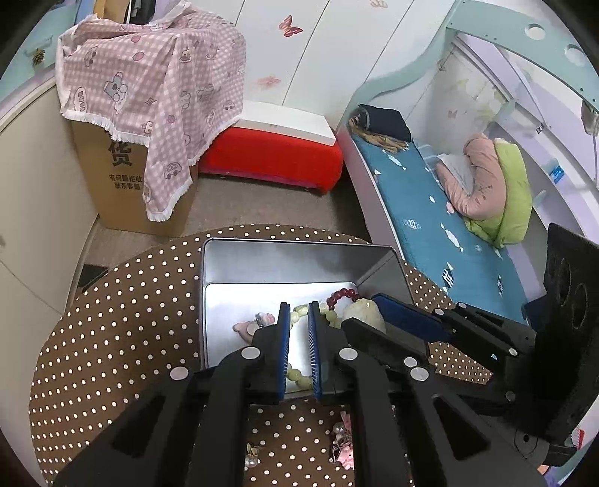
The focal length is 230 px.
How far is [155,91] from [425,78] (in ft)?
4.82

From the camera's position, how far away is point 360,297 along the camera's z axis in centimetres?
21.4

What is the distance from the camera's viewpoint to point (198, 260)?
0.19 meters

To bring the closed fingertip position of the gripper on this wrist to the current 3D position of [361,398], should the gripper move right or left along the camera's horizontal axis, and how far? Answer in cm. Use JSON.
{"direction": "right", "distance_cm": 1.8}

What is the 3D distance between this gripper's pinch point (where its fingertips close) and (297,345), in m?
0.06

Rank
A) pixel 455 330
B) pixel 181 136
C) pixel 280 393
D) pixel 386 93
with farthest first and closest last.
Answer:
pixel 386 93
pixel 181 136
pixel 455 330
pixel 280 393

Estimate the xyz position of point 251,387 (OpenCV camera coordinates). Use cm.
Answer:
(-1.7, 4.6, 6.8)

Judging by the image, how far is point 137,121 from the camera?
0.42 metres

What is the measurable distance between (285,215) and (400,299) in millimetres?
1105

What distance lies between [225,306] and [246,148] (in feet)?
3.43

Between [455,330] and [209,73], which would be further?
[209,73]

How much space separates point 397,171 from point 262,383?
1.20 meters

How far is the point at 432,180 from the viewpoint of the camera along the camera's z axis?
1.19 meters

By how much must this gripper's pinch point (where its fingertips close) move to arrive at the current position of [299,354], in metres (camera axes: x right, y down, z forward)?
(-0.001, 0.047, 0.041)

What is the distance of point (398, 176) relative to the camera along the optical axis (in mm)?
1034

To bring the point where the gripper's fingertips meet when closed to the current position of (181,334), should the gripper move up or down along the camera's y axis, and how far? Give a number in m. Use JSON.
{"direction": "down", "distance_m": 0.029}

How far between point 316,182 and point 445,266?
83.4 cm

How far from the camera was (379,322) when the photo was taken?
0.14 m

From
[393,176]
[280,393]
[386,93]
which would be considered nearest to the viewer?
[280,393]

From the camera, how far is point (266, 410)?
14.2cm

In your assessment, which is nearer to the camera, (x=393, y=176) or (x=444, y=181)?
(x=393, y=176)

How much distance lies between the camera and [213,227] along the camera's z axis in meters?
1.06

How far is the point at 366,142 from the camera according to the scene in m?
1.13

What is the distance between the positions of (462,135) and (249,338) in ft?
6.55

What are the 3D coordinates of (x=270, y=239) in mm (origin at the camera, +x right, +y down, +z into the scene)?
(-19, -7, 142)

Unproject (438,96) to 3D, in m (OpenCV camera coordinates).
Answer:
(0.929, -1.038, 1.088)

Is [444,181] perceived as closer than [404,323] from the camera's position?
No
